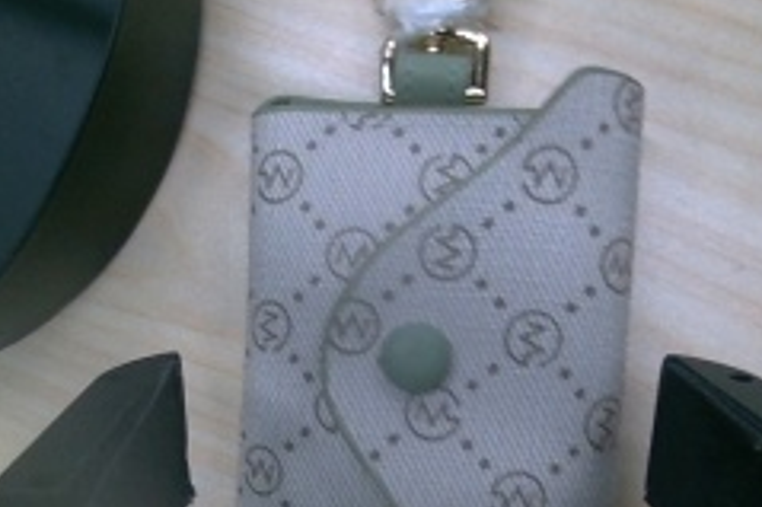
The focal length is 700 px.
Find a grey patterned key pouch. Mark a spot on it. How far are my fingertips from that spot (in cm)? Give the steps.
Where the fingertips would meet: at (410, 393), depth ≈ 11.2 cm
Grey patterned key pouch: at (444, 221), depth ≈ 10.1 cm
Forward = object depth - fingertip depth = 10.1 - 11.2 = -1.1 cm
Right of the fingertips ≈ 0.4 cm
Down from the fingertips ≈ -2.6 cm
Distance = √(forward² + right² + down²) = √((-1.1)² + 0.4² + (-2.6)²) = 2.9 cm
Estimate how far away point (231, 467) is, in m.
0.137
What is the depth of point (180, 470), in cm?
10.9
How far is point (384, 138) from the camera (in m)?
0.109
